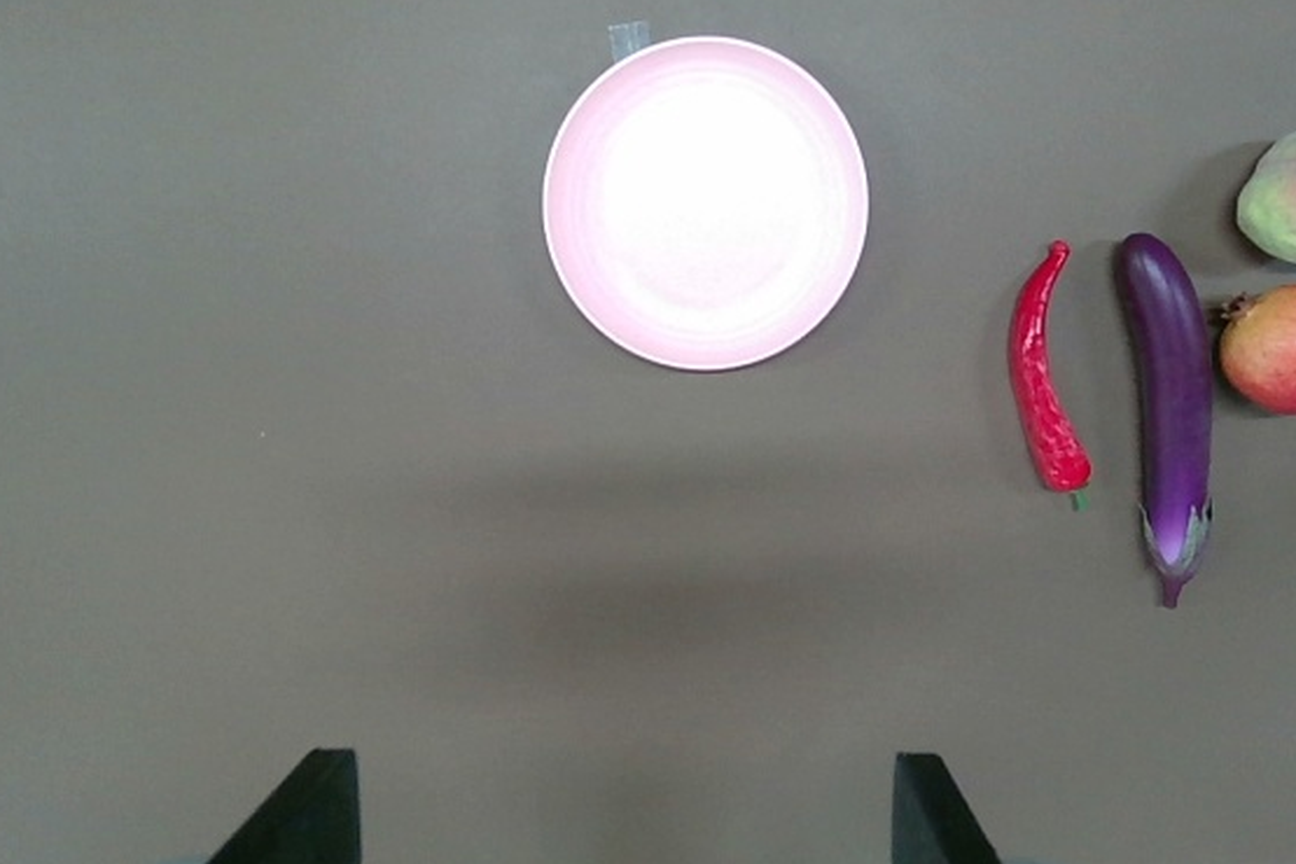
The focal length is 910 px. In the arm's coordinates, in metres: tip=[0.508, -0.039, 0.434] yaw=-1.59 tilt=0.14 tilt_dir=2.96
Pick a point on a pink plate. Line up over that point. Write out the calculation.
Pink plate: pixel (708, 173)
Where the gripper would land: (685, 376)
Error right in the image ≈ 0.017 m
Error up in the image ≈ 0.126 m
Image right, in the arm's axes = (cos(yaw), sin(yaw)) = (cos(-1.59), sin(-1.59)) = (-0.019, -1.000)
Image up, in the arm's axes = (-sin(yaw), cos(yaw)) = (1.000, -0.019)
Move = error right × image right + error up × image up = 0.017 × (-0.019, -1.000) + 0.126 × (1.000, -0.019) = (0.126, -0.019) m
New position = tip + move = (0.508, -0.039) + (0.126, -0.019) = (0.634, -0.058) m
Distance to move = √(0.126² + (-0.019)²) = 0.127 m
Already lined up (within 0.02 m)? 0.127 ≥ 0.02, so no
